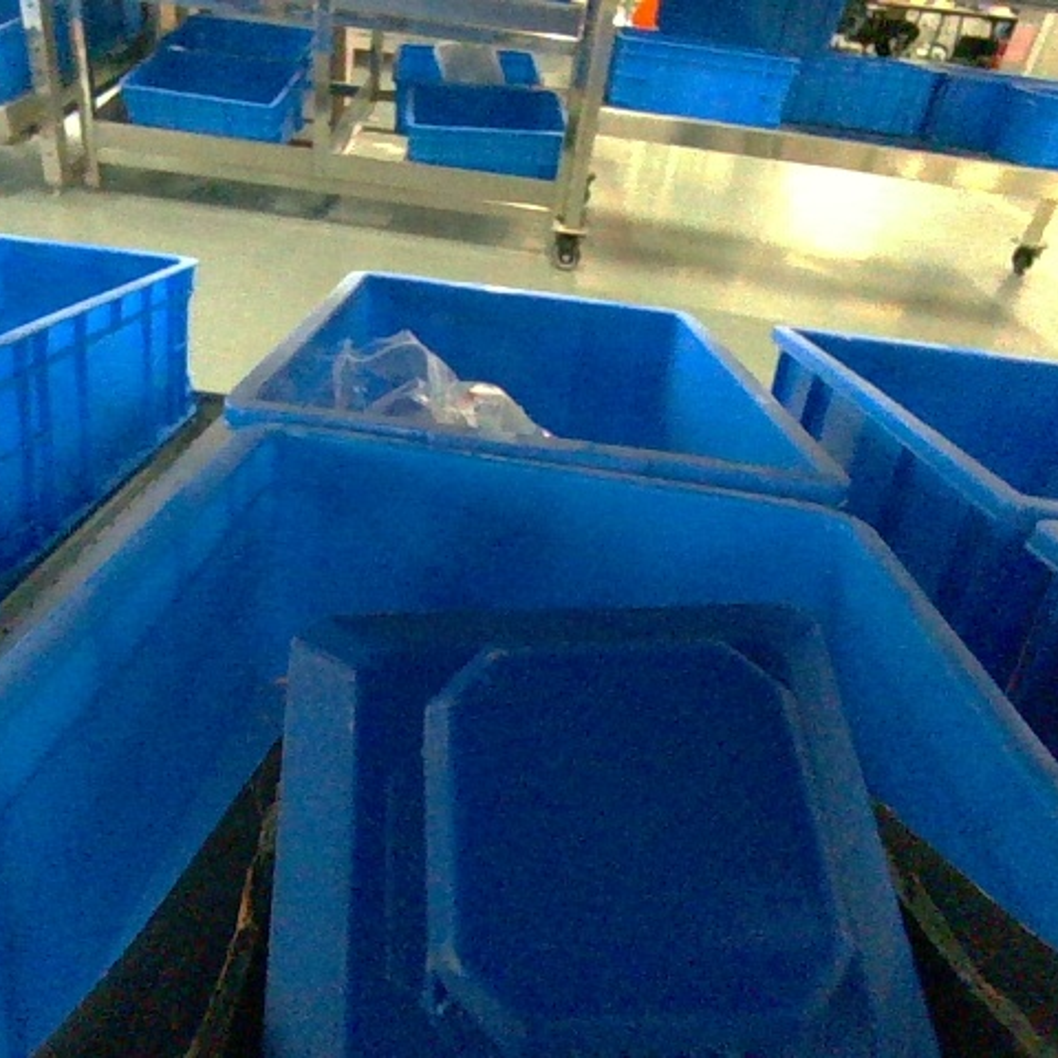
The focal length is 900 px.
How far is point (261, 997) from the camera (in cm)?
6.1
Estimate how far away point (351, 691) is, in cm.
6.7
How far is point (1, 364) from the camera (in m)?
0.559
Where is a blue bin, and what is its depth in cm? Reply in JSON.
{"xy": [671, 402], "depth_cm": 85.3}
